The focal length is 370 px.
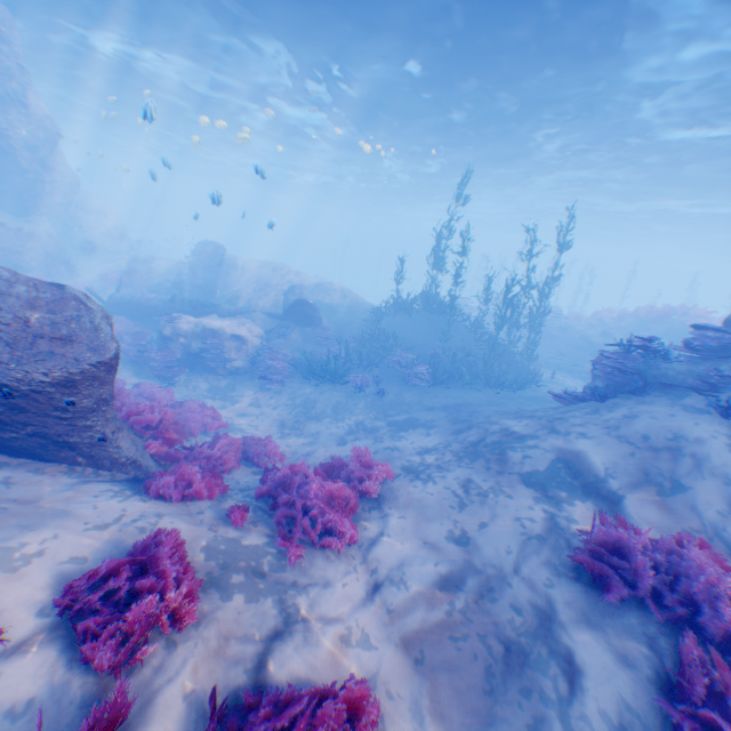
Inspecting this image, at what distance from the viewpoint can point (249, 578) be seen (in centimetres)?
445

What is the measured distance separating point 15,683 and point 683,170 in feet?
109

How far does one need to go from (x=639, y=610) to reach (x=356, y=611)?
11.0ft

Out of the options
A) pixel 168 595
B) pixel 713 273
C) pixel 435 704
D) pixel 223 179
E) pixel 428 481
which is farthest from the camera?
pixel 713 273

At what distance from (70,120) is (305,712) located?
161 ft

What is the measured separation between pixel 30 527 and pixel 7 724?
1.87m

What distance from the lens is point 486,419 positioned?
10578mm

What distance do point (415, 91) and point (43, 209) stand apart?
897 inches

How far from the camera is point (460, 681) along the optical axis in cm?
395

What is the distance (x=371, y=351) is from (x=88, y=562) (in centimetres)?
1410

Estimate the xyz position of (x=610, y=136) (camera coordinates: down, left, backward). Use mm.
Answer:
(-12394, -13260, -19781)

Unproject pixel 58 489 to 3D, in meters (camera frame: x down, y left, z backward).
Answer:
(1.72, 4.25, -5.07)

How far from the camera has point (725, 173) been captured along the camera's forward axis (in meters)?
22.1

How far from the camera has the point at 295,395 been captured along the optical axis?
566 inches

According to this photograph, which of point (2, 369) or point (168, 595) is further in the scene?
point (2, 369)

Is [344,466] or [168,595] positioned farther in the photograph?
[344,466]

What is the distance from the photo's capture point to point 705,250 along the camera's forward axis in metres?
47.0

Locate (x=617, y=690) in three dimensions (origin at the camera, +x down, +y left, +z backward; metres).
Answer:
(3.28, -2.54, -3.69)

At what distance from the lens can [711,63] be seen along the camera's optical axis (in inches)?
510

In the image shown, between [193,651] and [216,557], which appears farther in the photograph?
[216,557]

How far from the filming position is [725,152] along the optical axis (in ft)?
63.8

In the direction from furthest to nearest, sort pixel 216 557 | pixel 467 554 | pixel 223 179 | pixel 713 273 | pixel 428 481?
pixel 713 273 > pixel 223 179 > pixel 428 481 > pixel 467 554 > pixel 216 557

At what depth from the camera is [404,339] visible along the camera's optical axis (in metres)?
16.8
